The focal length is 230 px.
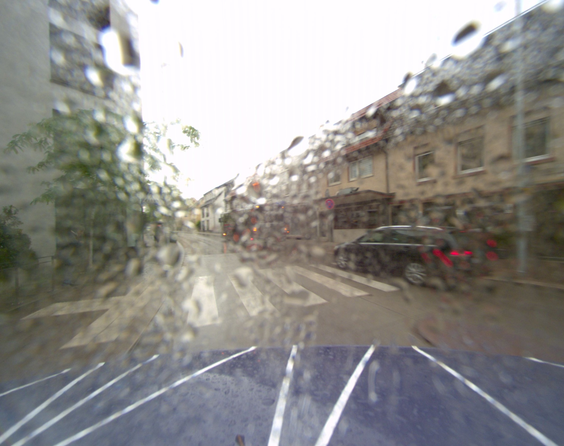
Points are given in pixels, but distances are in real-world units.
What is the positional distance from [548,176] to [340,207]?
1004 cm

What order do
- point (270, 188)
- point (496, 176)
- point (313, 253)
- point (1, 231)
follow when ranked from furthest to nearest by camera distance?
point (270, 188) → point (313, 253) → point (496, 176) → point (1, 231)

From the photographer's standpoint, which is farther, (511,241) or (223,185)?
(223,185)

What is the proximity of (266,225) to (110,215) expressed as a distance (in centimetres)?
912

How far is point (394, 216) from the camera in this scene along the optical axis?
43.0ft

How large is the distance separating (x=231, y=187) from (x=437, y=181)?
40476 mm

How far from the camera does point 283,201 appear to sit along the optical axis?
72.7 feet

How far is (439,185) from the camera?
36.0 ft

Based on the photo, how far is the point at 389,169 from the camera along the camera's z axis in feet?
44.0

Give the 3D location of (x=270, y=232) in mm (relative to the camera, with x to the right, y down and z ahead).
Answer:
(-742, 674, 16194)

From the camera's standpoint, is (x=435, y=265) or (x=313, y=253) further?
(x=313, y=253)

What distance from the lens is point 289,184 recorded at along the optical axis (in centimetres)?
2348

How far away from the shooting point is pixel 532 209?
8536 mm

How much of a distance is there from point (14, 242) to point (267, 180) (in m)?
22.0

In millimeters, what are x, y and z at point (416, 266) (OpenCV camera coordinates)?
(3319, 1065, 5502)

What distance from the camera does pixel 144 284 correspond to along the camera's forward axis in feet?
23.7

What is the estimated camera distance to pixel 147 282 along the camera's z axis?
738cm

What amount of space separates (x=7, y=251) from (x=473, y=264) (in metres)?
11.0

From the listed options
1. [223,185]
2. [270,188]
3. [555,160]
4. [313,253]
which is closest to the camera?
[555,160]

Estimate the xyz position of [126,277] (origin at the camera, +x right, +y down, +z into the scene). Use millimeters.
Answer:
(-5216, 1838, 8125)

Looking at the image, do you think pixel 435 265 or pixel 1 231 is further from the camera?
pixel 1 231

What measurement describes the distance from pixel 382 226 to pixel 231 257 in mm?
8862

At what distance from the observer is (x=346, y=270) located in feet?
24.6
